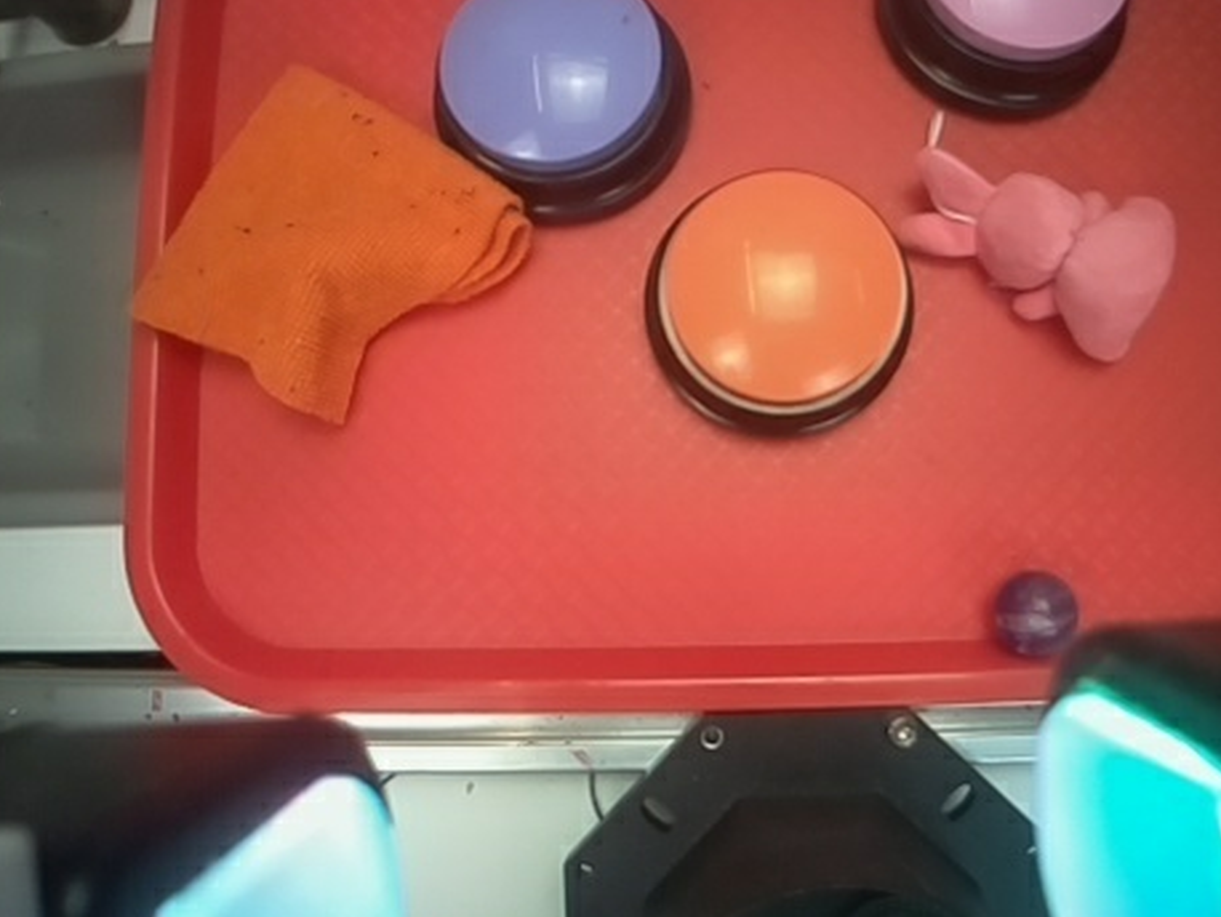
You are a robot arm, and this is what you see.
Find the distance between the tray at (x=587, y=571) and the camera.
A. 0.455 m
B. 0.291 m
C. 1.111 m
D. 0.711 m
B. 0.291 m
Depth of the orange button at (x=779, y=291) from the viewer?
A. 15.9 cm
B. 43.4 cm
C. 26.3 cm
C. 26.3 cm
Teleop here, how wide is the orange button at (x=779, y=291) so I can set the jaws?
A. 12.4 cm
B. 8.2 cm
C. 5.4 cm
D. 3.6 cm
B. 8.2 cm
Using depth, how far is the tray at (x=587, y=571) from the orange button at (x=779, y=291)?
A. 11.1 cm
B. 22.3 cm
A. 11.1 cm
